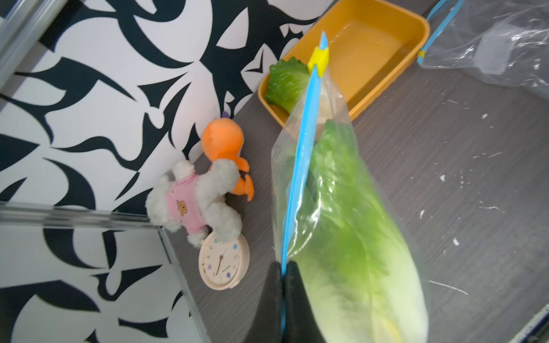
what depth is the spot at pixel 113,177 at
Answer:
500 millimetres
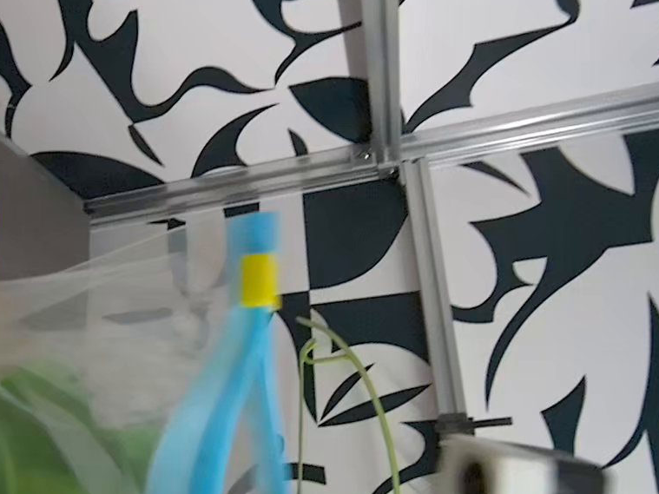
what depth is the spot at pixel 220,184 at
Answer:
796 millimetres
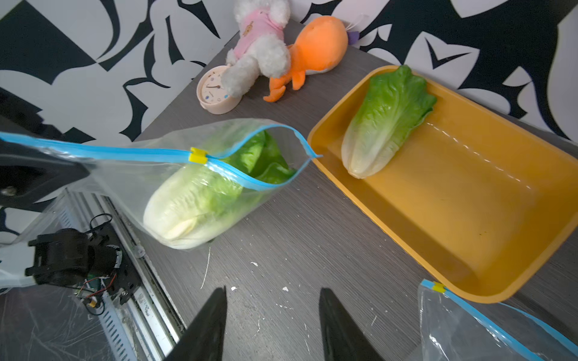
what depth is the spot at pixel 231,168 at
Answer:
163 millimetres
